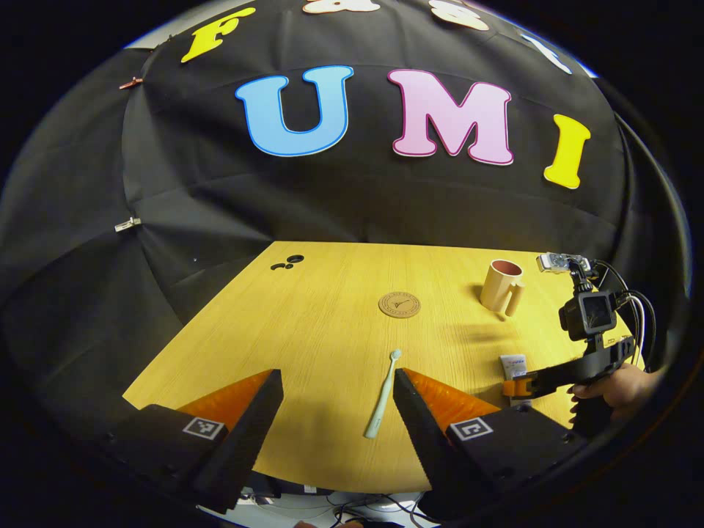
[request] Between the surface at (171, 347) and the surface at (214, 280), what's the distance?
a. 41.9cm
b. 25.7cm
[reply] a. 41.9cm
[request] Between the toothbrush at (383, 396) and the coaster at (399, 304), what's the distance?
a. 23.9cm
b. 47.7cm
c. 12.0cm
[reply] a. 23.9cm
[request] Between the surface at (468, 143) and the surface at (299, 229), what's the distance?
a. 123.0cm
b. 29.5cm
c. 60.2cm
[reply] c. 60.2cm
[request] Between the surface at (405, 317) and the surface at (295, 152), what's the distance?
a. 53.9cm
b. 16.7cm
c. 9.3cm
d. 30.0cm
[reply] a. 53.9cm
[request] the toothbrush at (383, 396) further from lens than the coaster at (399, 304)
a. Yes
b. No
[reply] b. No
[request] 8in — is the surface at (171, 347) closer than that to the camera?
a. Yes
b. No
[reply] b. No
